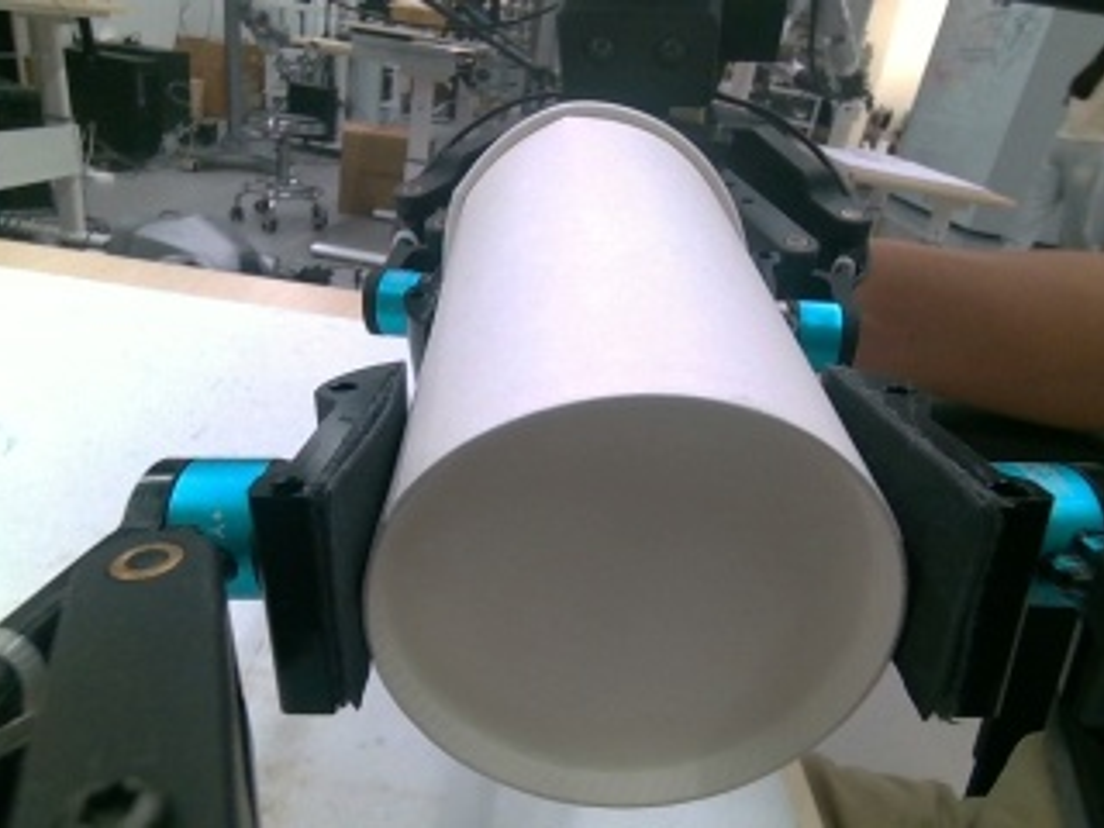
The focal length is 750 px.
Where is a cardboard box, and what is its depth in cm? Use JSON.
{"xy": [374, 146], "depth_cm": 325.2}
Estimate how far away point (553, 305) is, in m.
0.08
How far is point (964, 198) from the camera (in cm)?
276.1
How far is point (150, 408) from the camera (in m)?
0.36
